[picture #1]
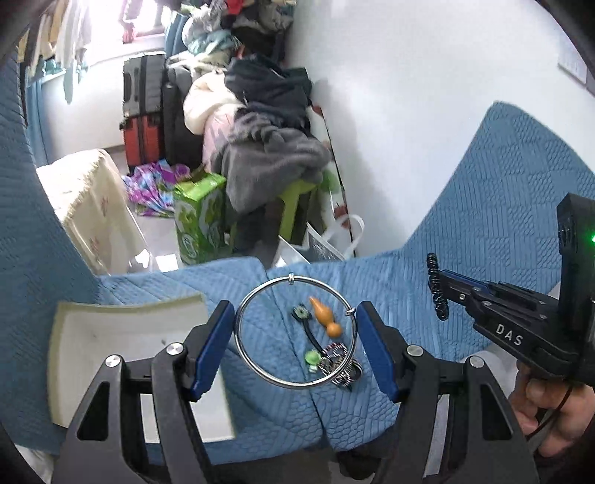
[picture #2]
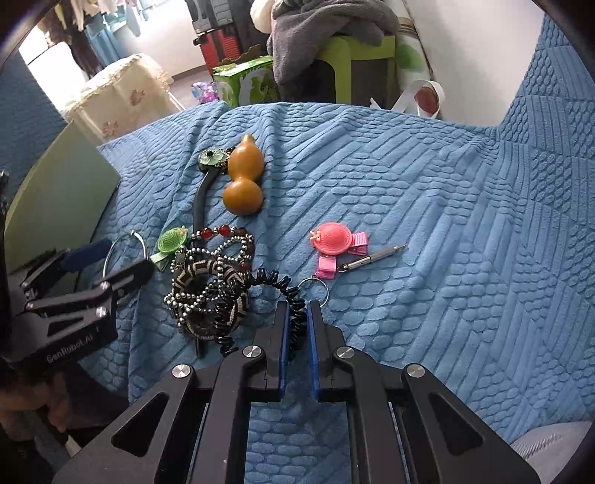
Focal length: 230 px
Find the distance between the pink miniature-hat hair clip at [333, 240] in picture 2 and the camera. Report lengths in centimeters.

Estimated at 13.7 cm.

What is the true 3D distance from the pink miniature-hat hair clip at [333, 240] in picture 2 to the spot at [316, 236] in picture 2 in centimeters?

Around 1.1 cm.

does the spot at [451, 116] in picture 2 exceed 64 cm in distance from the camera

No.

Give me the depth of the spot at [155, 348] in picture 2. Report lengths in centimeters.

Roughly 12.4 cm from the viewpoint.

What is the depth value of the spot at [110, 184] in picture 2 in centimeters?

It's 20.1 cm away.

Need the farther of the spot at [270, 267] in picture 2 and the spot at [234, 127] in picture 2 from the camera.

That's the spot at [234, 127] in picture 2.

